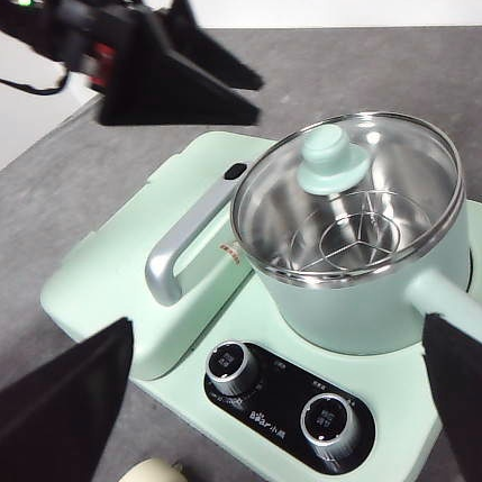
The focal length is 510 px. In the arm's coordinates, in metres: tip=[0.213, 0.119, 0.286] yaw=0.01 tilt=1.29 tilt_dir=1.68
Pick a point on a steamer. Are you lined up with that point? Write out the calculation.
Steamer: pixel (358, 281)
Spot straight below the gripper: below the image
Gap right in the image: about 0.005 m
Gap up in the image: about 0.127 m
Image right, in the arm's axes = (cos(yaw), sin(yaw)) = (cos(0.01), sin(0.01)) = (1.000, 0.010)
Image up, in the arm's axes = (-sin(yaw), cos(yaw)) = (-0.010, 1.000)
Move = gap right * image right + gap up * image up = 0.005 * (1.000, 0.010) + 0.127 * (-0.010, 1.000) = (0.004, 0.127) m
New position = tip + move = (0.213, 0.119) + (0.004, 0.127) = (0.217, 0.246) m
Distance to move = sqrt(0.004^2 + 0.127^2) = 0.127 m
Lined up (within 0.02 m)? 0.127 >= 0.02, so no
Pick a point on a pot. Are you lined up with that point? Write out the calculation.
Pot: pixel (353, 239)
Spot straight below the gripper: below the image
Gap right in the image: about 0.003 m
Gap up in the image: about 0.196 m
Image right, in the arm's axes = (cos(yaw), sin(yaw)) = (cos(0.01), sin(0.01)) = (1.000, 0.010)
Image up, in the arm's axes = (-sin(yaw), cos(yaw)) = (-0.010, 1.000)
Move = gap right * image right + gap up * image up = 0.003 * (1.000, 0.010) + 0.196 * (-0.010, 1.000) = (0.001, 0.196) m
New position = tip + move = (0.213, 0.119) + (0.001, 0.196) = (0.214, 0.315) m
Distance to move = sqrt(0.001^2 + 0.196^2) = 0.196 m
Lined up (within 0.02 m)? 0.196 >= 0.02, so no
